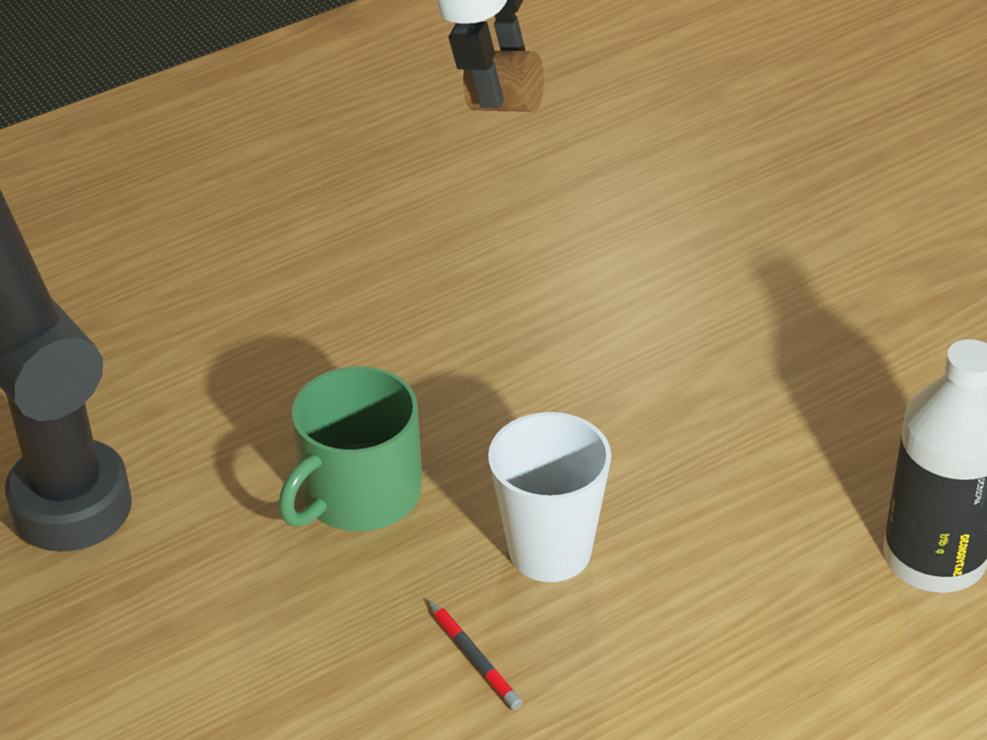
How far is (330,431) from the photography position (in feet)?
4.54

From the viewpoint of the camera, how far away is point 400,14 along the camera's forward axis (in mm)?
1816

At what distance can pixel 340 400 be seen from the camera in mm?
1371

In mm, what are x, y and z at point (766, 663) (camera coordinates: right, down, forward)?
(173, 186, 1255)

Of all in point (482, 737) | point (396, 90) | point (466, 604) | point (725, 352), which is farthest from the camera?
point (396, 90)

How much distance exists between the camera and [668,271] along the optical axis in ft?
5.05

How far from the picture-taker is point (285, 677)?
4.121 ft

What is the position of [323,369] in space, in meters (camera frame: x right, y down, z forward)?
(-0.125, 0.000, 1.466)

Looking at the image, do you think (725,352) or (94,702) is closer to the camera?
(94,702)

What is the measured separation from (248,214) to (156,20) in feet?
6.70

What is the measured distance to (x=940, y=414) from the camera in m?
1.21

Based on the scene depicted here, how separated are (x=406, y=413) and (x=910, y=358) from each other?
1.250ft

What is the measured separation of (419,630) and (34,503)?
274mm

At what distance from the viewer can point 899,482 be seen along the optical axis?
1.26 meters

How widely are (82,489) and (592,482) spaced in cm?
34.5

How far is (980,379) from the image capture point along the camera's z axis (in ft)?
3.91

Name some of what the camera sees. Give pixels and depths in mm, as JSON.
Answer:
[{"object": "bottle", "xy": [942, 478], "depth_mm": 1227}, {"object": "mug", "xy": [359, 474], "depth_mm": 1310}]
